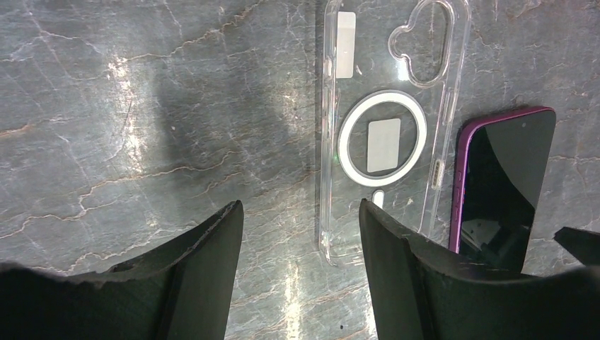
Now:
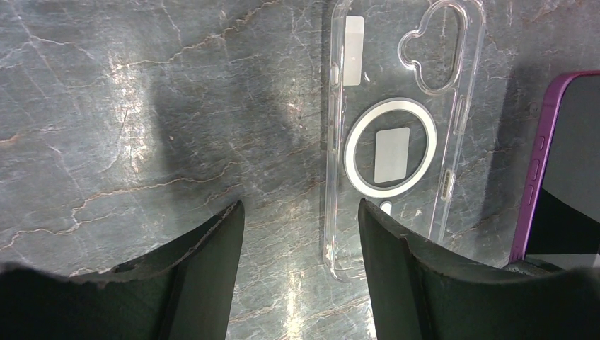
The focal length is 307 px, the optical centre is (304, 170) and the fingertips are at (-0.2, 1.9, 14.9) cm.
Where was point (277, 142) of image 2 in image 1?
[274, 132]
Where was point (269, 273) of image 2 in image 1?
[267, 259]
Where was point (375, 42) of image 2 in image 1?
[366, 37]
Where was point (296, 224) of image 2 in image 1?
[292, 212]
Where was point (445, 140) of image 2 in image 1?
[435, 131]
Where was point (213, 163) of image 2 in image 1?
[213, 152]
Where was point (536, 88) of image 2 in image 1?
[522, 81]
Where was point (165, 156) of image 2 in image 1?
[168, 146]
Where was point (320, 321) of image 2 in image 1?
[317, 307]
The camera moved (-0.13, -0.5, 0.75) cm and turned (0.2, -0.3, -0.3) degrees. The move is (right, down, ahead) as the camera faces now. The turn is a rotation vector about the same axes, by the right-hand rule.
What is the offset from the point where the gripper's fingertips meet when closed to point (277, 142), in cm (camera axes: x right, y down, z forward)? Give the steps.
Same point in image 1: (274, 132)
Lens distortion: small
Corrected for the turn = (274, 132) rotated by (-0.2, 0.3, 0.3) degrees = (276, 133)
Parallax in y = 133 - 142 = -9 px, too small to triangulate
Estimated depth ~ 14.6 cm
Right of the camera = (x - centre x) * depth / focal length = (277 - 304) * 14.6 / 307 = -1.3 cm
Down from the camera = (y - centre y) * depth / focal length = (142 - 170) * 14.6 / 307 = -1.3 cm
From the fingertips = (right, down, depth) - fingertips = (-1.3, -1.3, 14.6) - (-0.2, 1.9, 14.9) = (-1.1, -3.2, -0.3) cm
Would the fingertips close on that exact spot? no
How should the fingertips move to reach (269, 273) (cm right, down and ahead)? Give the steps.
Same point in image 1: (267, 259)
Lens distortion: small
Corrected for the turn = (267, 259) rotated by (-0.2, 0.3, 0.3) degrees = (268, 260)
Parallax in y = 260 - 273 = -13 px
Pixels from centre = 260 - 170 = 90 px
Depth = (focal length * move down - pixels from centre * move ahead) / parallax = (307 * (-0.5) - 90 * 0.75) / (-13) = (-153.5 - 67.5) / (-13) = -221 / (-13) = 17.0 cm
Right of the camera = (x - centre x) * depth / focal length = (269 - 304) * 17.0 / 307 = -1.9 cm
Down from the camera = (y - centre y) * depth / focal length = (273 - 170) * 17.0 / 307 = 5.7 cm
From the fingertips = (right, down, depth) - fingertips = (-1.9, 5.7, 17.0) - (-0.2, 1.9, 14.9) = (-1.7, 3.8, 2.1) cm
Would the fingertips close on that exact spot? no
